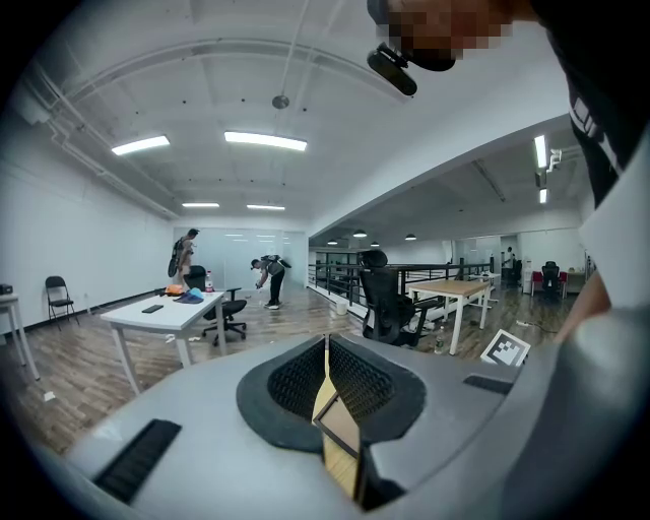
(1) Give the depth of point (325, 133) relative to the camera.
Solution: 2.63 metres
(2) Give the depth of point (388, 339) relative to the camera.
Solution: 1.12 metres
(3) Give the depth of point (286, 187) relative to the camera.
Solution: 5.04 metres
